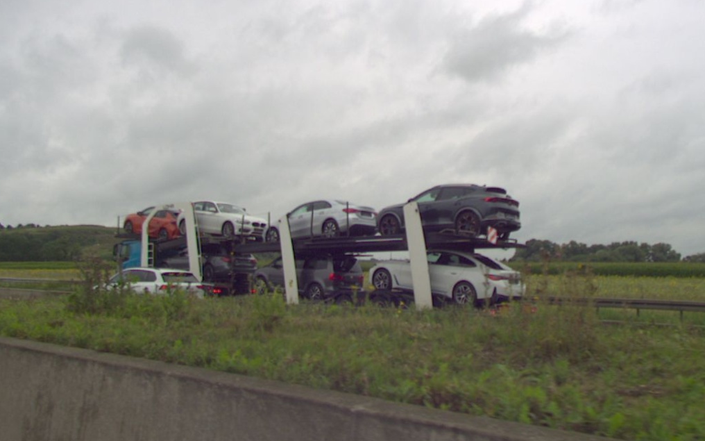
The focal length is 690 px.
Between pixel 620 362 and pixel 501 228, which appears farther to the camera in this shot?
pixel 501 228

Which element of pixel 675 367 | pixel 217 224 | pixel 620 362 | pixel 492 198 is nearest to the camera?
pixel 675 367

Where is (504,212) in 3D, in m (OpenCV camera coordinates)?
(3.90, -0.20, 17.82)

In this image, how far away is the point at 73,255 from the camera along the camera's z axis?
753 centimetres

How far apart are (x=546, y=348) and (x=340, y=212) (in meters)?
17.5

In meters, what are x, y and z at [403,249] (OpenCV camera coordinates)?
(1.62, 0.92, 22.15)

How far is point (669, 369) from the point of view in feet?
11.3

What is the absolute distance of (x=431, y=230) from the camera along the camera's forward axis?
61.1ft

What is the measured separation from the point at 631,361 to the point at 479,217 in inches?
572

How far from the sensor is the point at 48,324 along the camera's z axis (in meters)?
6.46

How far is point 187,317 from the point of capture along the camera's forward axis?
626cm

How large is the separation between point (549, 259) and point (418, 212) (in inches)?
606

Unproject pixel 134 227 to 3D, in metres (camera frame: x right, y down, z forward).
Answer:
(-9.16, 0.30, 29.20)

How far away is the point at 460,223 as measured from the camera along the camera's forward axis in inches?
728

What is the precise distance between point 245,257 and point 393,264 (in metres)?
7.30

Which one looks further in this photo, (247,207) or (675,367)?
(247,207)

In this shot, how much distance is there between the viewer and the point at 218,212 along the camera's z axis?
25.6 metres

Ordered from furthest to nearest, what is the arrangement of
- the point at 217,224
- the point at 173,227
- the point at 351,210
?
1. the point at 173,227
2. the point at 217,224
3. the point at 351,210

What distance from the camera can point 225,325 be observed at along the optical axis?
5982 millimetres

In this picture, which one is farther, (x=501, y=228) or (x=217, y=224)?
(x=217, y=224)

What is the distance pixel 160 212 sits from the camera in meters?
27.3

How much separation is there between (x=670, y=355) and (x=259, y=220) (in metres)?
21.5

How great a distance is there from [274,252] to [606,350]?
19.6 m
